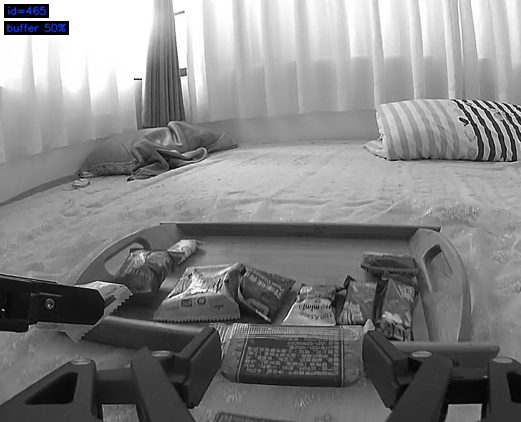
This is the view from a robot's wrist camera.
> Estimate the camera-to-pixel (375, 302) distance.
Around 26.6 cm.
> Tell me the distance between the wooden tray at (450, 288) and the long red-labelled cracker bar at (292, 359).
Around 18.4 cm.
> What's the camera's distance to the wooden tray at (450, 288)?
Around 25.6 cm.
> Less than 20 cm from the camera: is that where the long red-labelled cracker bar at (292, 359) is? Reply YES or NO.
YES.
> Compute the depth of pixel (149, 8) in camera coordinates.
Around 158.0 cm.
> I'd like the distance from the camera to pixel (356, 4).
Around 145.4 cm.
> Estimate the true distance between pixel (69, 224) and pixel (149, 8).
Around 140.3 cm.
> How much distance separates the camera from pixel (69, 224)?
Around 64.7 cm.
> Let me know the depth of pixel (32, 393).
Around 6.6 cm.
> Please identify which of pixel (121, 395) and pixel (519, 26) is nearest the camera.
Pixel (121, 395).
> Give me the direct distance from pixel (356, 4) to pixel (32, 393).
Around 176.7 cm.
